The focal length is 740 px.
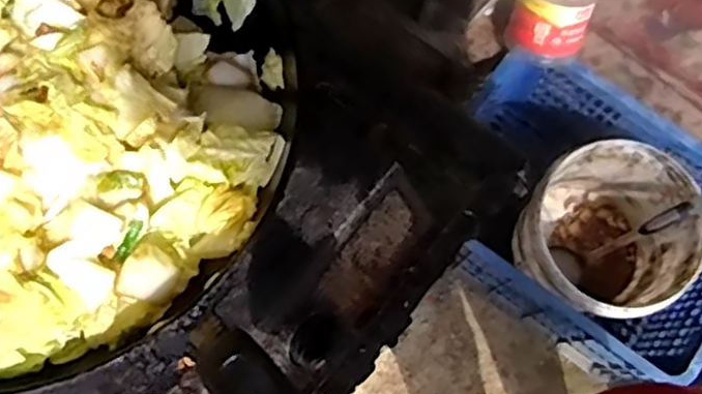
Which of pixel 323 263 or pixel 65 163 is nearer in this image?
pixel 65 163

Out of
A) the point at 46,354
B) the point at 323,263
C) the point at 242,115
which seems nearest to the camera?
the point at 46,354

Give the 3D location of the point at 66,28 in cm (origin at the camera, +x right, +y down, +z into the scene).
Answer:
(-16.8, -10.1, 45.0)

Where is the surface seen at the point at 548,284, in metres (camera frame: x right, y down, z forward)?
(0.300, 0.134, 1.110)

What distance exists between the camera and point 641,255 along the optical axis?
4.189 ft

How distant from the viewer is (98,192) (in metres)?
0.43

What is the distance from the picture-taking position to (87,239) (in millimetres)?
427

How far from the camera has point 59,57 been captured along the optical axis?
0.44 metres

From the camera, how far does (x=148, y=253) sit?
44.1cm

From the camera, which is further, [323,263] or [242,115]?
[323,263]

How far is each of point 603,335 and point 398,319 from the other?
0.51m

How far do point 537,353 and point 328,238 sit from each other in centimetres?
86.8

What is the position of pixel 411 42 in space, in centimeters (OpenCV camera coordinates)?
(10.8, -27.0, 128.9)

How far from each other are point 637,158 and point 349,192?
0.74 metres

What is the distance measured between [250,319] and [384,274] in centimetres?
12.3

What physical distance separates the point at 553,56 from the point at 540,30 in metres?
0.05

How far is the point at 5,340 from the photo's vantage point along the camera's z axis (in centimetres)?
41.5

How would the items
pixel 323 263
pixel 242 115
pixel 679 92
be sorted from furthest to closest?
pixel 679 92 > pixel 323 263 > pixel 242 115

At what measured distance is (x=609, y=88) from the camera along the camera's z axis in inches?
44.37

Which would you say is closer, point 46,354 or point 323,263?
point 46,354

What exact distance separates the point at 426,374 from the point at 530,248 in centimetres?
35.7

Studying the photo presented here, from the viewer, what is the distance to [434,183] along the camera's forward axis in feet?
2.22

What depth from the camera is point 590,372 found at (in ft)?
4.25
